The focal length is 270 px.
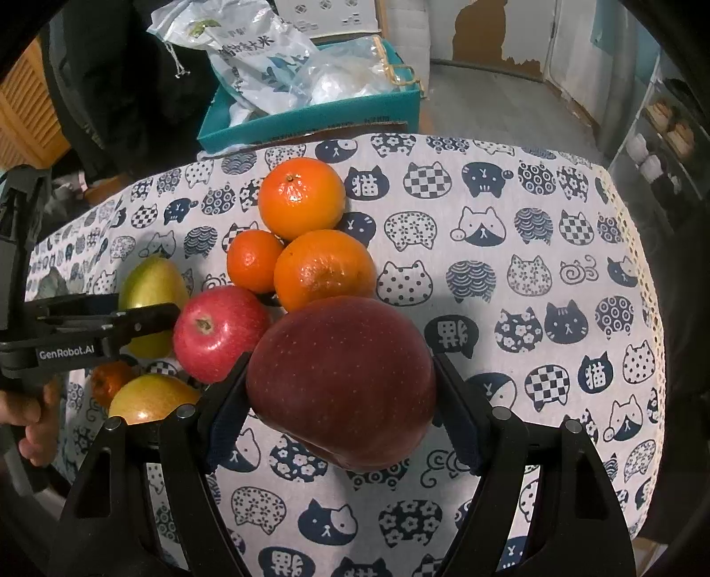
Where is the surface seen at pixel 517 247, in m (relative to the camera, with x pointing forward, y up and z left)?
(0.191, 0.033, -0.142)

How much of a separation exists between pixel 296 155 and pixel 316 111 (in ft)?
0.491

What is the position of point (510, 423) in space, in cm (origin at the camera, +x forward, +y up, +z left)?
(6.1, -4.0, -4.9)

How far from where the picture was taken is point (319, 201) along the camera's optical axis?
18.0 centimetres

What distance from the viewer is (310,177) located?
0.177m

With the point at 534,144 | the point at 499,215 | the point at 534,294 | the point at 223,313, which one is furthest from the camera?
the point at 534,144

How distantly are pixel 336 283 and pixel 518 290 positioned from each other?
140 millimetres

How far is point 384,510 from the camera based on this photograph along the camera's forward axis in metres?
0.131

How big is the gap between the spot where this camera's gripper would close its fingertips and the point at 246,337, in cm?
6.2

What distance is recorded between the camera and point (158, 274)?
169 mm

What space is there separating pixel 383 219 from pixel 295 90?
1.043 feet

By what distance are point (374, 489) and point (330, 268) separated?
0.144 meters

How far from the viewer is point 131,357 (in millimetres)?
195

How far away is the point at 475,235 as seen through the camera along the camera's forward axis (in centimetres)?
20.1

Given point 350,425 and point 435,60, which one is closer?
point 350,425

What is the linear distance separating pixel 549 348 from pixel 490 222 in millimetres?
112

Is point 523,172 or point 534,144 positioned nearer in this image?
point 523,172

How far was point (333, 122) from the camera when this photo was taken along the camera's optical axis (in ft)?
1.138

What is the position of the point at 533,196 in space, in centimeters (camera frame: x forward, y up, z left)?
(19.0, 8.0, -16.8)

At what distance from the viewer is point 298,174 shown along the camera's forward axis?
0.581 ft

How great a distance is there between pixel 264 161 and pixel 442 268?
0.194 m

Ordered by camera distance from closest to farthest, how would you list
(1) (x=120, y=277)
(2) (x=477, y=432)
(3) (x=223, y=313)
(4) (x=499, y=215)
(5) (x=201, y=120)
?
(2) (x=477, y=432), (3) (x=223, y=313), (4) (x=499, y=215), (1) (x=120, y=277), (5) (x=201, y=120)

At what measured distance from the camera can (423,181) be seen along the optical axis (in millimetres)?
213

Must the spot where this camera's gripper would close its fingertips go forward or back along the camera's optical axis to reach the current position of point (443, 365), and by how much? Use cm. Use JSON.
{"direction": "back", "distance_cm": 3.5}

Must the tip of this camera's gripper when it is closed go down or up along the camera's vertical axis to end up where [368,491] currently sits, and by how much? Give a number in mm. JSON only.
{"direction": "down", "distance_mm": 95}

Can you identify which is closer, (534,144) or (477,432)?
(477,432)

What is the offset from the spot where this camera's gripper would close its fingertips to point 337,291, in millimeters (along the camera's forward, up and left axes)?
(26, 34, 4)
